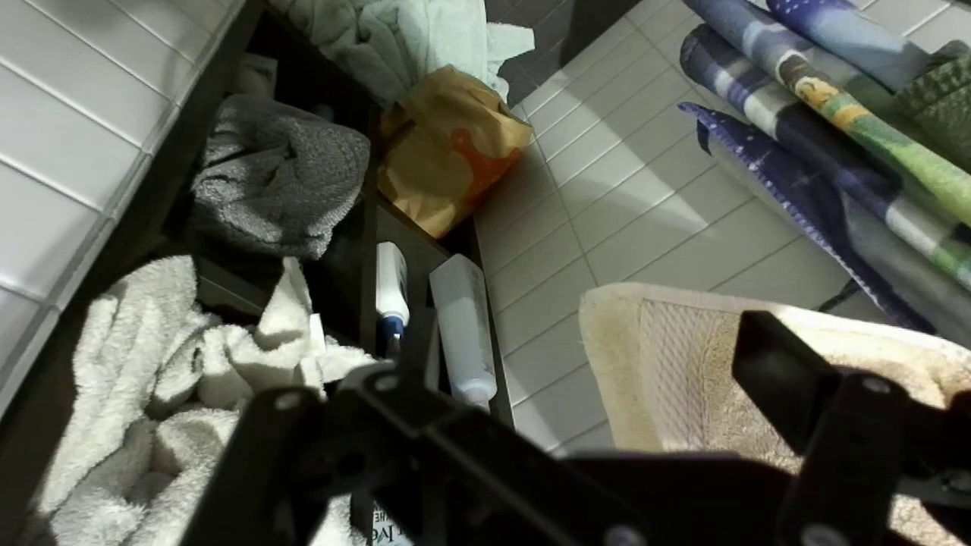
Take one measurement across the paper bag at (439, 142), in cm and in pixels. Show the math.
Physical size ≈ 18.6 cm
Opposite edges: (397, 103), (488, 189)
Size in the image = √((488 − 397)² + (189 − 103)²) = 125 px
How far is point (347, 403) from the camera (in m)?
0.12
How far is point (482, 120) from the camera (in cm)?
71.9
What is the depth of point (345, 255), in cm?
60.7
